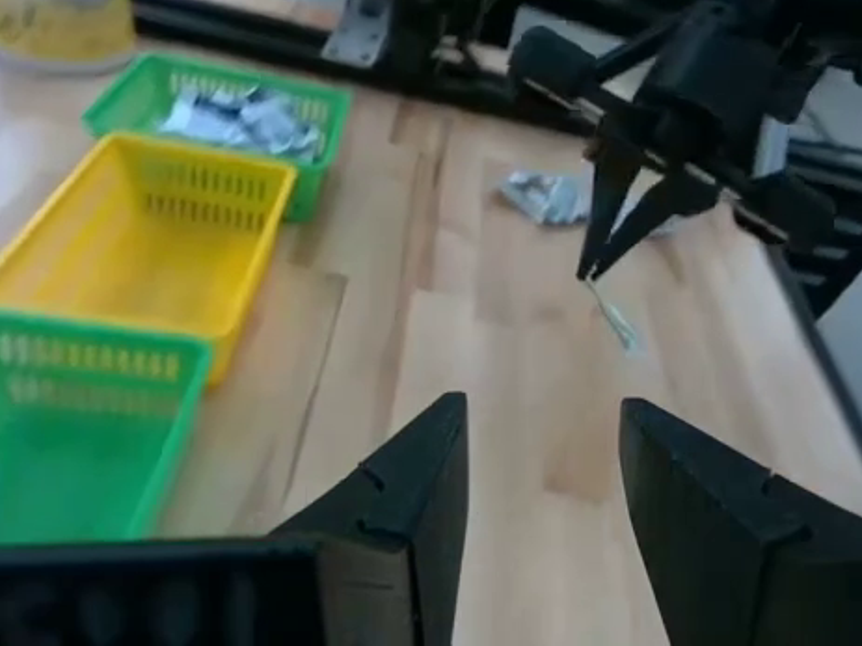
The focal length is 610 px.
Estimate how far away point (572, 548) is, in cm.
31.3
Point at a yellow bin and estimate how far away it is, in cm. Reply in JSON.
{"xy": [142, 248], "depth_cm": 38.1}
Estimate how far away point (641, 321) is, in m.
0.455
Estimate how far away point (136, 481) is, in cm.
28.0
